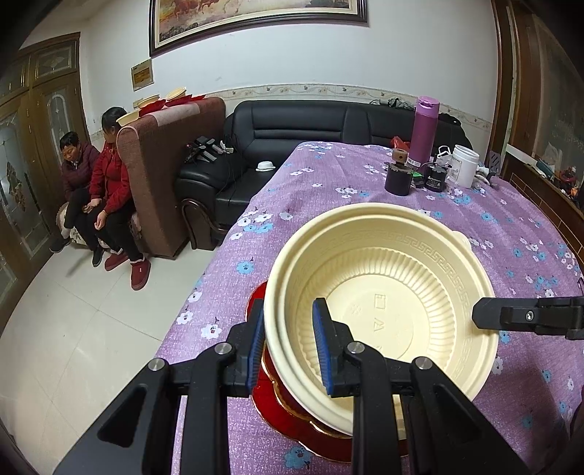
Is the distance from the camera to point (207,156) greater than the distance to the bowl at (383,300)? Yes or no?
Yes
Depth estimate for point (122,380), please. Give it in cm. Digits only.
71.4
How far is point (180,242) from where the picture was taken (cm)? Digits only.
140.6
What distance is point (226,374) from the camera at (cm)? Digits only.
6.8
Point (180,242) to the bowl at (383,300), how far (cm)? Digits only.
150.3
What's the distance to point (269,165) from the camera position (cm)? Digits only.
144.0
What distance separates point (207,156) from point (269,165) (cm)? Digits only.
42.6
